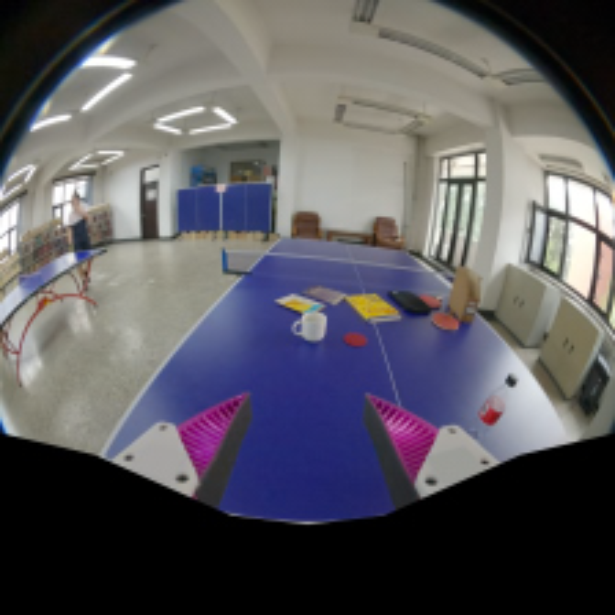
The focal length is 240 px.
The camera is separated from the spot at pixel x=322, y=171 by 5.8 meters.
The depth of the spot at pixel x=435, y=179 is 5.0 meters.
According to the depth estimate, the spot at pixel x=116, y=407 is 1.2 meters from the camera.
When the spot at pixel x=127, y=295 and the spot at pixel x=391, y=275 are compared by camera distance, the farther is the spot at pixel x=127, y=295.
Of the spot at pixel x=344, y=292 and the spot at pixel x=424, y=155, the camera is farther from the spot at pixel x=424, y=155.
